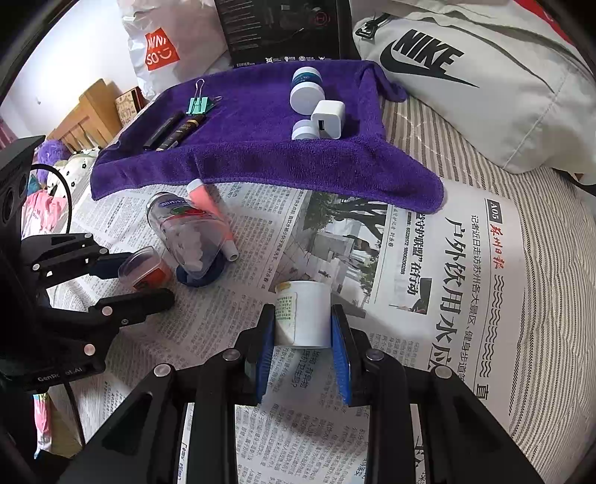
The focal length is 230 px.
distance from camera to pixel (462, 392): 5.1 cm
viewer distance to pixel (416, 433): 8.0 cm
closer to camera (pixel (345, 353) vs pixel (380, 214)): pixel (345, 353)
